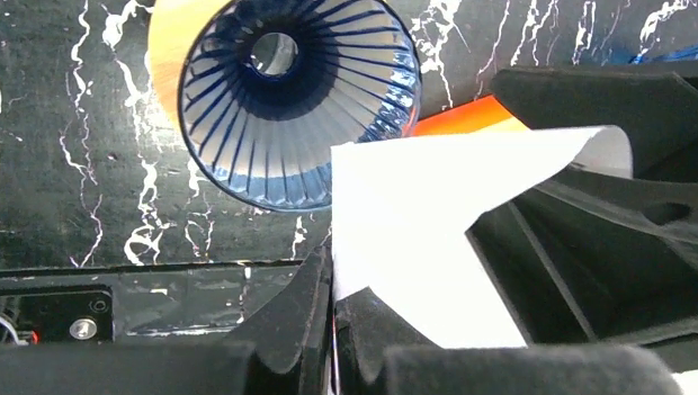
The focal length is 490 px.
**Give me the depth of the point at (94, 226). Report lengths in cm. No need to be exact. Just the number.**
37

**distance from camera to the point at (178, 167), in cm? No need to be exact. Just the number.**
38

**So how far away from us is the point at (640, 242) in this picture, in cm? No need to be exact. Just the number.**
13

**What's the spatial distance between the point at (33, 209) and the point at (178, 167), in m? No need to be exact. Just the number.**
0.11

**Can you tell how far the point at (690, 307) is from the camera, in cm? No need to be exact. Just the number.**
12

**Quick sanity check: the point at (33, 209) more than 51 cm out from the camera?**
no

